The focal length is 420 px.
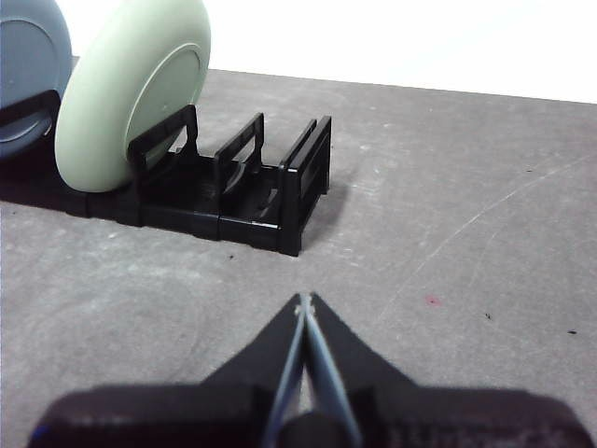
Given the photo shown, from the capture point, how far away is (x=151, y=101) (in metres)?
0.330

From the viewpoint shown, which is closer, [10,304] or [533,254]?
[10,304]

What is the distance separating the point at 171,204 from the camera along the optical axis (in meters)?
0.379

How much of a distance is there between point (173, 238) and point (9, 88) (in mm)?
218

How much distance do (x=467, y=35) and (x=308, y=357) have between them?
27.47 inches

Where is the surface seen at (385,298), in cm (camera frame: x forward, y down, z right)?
(30.1, 5.4, 5.7)

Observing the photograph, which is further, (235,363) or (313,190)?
(313,190)

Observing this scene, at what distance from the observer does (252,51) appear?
30.58 inches

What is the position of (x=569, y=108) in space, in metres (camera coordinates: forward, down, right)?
(0.640, -0.173, 0.399)

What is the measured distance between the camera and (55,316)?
28.1 cm

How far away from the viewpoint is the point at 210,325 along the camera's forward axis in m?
0.277

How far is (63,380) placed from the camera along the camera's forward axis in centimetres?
24.1

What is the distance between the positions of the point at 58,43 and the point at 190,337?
1.118 ft

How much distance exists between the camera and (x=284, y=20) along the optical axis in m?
0.733

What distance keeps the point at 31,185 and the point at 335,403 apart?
0.409 m

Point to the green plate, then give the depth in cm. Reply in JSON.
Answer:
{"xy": [131, 89], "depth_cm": 29.5}

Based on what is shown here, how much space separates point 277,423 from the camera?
8.0cm

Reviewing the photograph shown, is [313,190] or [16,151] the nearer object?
[313,190]
